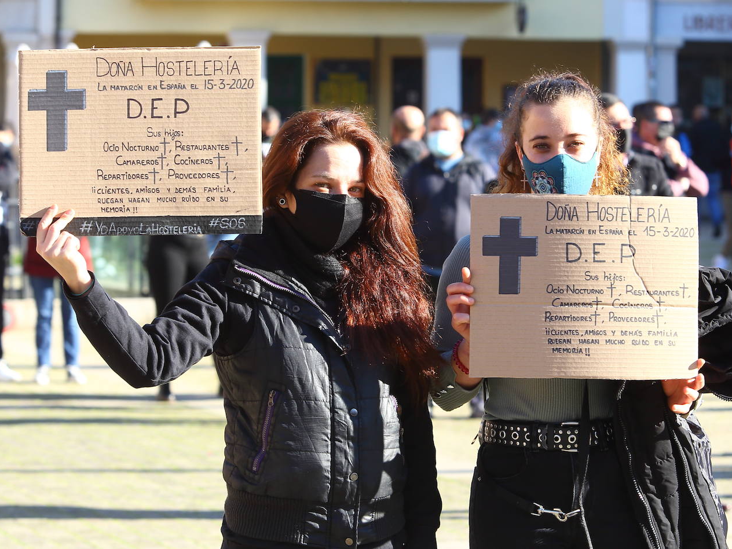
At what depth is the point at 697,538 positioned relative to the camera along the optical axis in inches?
210

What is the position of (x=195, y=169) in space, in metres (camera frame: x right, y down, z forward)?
(-0.43, -0.27, 5.37)

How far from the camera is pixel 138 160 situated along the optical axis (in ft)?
17.5

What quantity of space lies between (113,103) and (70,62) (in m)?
0.15

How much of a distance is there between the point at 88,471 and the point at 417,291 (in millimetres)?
6981

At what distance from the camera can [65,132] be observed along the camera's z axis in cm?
532

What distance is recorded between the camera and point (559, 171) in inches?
218

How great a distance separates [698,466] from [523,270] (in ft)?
2.27

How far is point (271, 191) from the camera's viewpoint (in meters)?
5.73

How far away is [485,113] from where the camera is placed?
38.0m

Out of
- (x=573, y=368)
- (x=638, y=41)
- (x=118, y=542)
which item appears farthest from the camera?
(x=638, y=41)

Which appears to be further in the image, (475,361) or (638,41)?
(638,41)

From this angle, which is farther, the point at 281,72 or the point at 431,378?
the point at 281,72

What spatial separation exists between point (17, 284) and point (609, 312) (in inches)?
890

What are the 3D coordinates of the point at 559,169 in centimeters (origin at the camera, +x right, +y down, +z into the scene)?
(51, -28, 555)

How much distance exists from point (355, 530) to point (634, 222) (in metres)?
1.06

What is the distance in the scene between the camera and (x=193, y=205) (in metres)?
5.36

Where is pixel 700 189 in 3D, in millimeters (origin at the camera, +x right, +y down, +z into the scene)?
(2154, -546, 13592)

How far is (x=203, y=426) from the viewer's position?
14971mm

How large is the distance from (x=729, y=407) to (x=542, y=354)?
433 inches

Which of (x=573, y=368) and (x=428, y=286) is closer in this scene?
(x=573, y=368)

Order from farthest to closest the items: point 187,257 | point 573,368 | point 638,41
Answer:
point 638,41, point 187,257, point 573,368

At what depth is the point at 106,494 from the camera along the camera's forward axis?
1166cm
